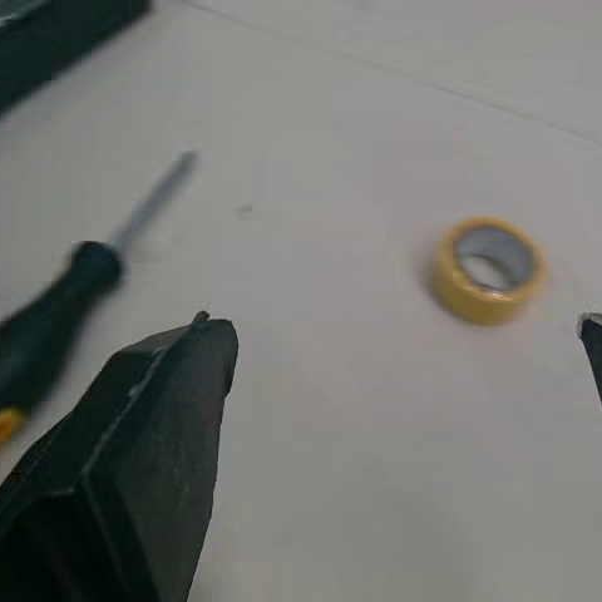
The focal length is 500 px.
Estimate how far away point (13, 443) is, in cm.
16.4
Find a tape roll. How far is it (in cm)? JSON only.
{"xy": [488, 238], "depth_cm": 23.4}
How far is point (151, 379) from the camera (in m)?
0.07
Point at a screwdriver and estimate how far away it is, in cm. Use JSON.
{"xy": [19, 358], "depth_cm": 17.5}
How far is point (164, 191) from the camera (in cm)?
24.3
